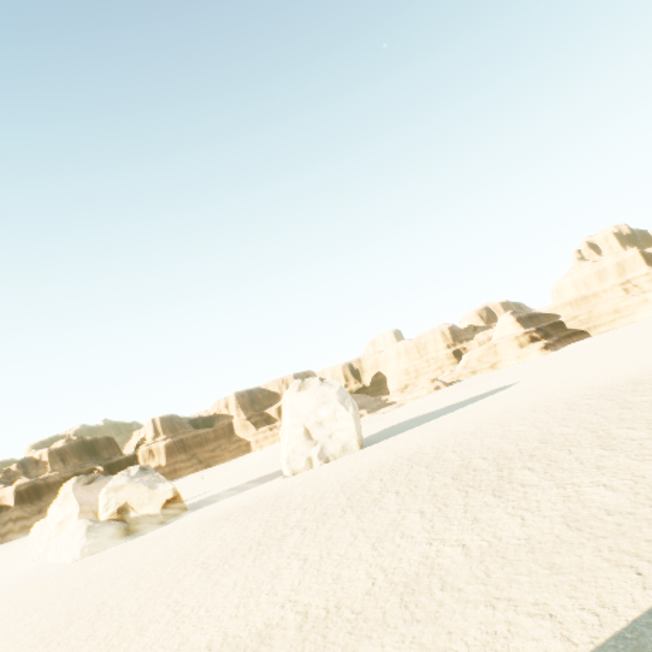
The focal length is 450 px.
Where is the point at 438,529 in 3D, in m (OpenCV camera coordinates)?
(2.95, 5.33, 11.29)

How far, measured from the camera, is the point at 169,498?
34498 millimetres

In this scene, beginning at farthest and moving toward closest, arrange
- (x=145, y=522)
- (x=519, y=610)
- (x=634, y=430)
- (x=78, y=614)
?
(x=145, y=522), (x=78, y=614), (x=634, y=430), (x=519, y=610)

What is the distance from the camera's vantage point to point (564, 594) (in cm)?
647

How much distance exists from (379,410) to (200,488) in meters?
29.5

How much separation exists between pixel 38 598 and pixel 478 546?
75.5 feet

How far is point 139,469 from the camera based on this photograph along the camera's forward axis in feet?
120

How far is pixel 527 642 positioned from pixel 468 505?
6.74 meters

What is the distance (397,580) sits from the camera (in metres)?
9.21

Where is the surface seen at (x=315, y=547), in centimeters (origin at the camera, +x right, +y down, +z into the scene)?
(-29, 694, 1373)

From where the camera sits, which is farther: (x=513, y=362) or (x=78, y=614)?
(x=513, y=362)

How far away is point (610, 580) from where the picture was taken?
6.38m

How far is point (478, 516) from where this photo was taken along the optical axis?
11122 millimetres

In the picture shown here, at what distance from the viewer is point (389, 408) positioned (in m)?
70.4

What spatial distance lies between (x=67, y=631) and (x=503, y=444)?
1693 centimetres

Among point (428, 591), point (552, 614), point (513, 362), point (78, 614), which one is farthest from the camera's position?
point (513, 362)

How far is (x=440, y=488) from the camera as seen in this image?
15210mm

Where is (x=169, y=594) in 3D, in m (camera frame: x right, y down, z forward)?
(-5.00, 8.75, 14.61)

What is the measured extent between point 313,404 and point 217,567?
71.4ft

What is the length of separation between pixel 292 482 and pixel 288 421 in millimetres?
7393

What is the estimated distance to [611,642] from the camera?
16.8 ft

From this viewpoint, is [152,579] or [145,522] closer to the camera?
[152,579]

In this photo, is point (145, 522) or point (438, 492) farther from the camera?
point (145, 522)
